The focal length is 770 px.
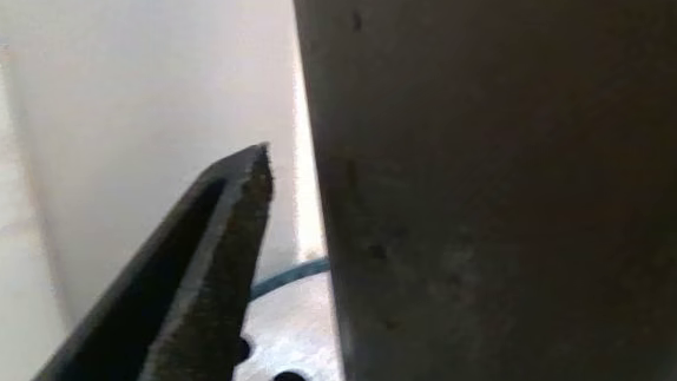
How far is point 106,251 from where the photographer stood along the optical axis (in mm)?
149

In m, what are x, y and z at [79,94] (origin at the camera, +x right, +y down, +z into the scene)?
(-0.041, -0.015, 0.130)

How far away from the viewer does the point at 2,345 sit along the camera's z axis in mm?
143

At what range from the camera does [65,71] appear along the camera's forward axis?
127 millimetres

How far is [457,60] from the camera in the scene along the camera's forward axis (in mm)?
66

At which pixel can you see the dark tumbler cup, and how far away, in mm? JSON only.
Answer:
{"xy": [608, 123], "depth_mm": 62}

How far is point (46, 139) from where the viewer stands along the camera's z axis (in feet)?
0.425

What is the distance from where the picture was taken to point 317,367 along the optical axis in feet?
0.523

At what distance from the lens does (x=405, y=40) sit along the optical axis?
6.9 centimetres

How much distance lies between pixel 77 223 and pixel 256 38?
5.8 cm

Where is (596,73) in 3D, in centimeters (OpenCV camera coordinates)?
(2.1, -1.0, 6.1)

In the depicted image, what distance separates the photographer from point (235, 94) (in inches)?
6.78
